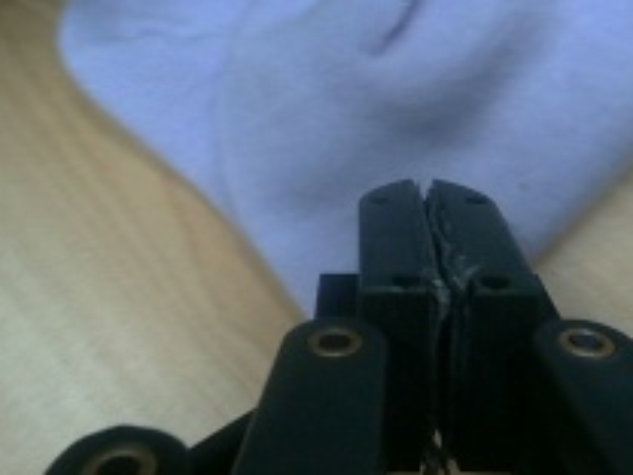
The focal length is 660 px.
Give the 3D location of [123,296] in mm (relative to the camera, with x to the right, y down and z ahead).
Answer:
(-34, 10, 121)

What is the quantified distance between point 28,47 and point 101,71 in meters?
0.024

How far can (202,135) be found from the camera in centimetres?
12.6

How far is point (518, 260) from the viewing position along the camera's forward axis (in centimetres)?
7.8

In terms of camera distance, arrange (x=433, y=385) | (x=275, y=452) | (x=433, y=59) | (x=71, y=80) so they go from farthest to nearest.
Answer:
(x=71, y=80)
(x=433, y=59)
(x=433, y=385)
(x=275, y=452)

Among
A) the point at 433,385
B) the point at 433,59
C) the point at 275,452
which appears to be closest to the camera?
the point at 275,452

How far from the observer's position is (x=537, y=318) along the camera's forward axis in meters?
0.073

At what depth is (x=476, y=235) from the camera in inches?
3.28

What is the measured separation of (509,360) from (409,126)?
0.127 ft

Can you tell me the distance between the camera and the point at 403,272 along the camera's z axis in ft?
0.254

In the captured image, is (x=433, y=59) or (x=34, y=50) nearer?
(x=433, y=59)

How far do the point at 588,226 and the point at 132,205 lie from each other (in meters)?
0.083

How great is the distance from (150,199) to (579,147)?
7.8 centimetres

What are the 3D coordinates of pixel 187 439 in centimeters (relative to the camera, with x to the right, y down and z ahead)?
(-2.1, 3.3, 11.0)

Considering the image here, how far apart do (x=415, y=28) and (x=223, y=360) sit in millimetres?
64

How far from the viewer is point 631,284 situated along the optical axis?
0.355 ft

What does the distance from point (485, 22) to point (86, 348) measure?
0.286ft

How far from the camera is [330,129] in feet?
0.347

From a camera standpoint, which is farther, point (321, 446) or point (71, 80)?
point (71, 80)

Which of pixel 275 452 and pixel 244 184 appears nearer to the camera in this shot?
pixel 275 452

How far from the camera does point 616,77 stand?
0.104 meters

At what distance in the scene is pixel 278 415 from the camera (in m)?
0.061

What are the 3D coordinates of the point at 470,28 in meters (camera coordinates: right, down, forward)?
(0.025, -0.034, 0.105)
